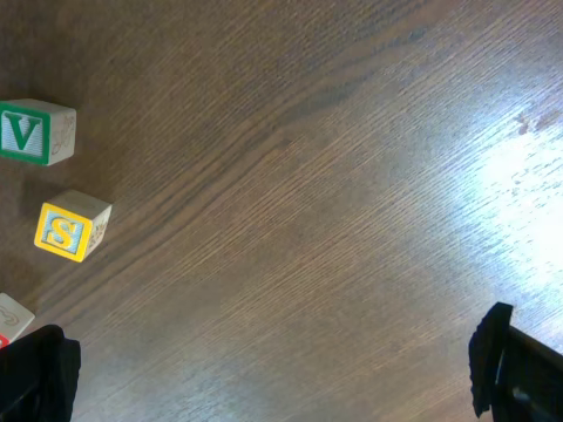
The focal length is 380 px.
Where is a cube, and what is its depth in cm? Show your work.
Position in the image: (74, 217)
Opposite edges: (61, 254), (82, 193)
Apparent size = √((82 − 61)² + (254 − 193)²) = 65 px
Real size ≈ 4.0 cm
Depth = focal length × real size / apparent size = 380 × 4.0 / 65 = 23.4 cm
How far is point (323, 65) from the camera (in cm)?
21.9
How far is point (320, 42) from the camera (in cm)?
21.5
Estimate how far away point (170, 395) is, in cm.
30.6
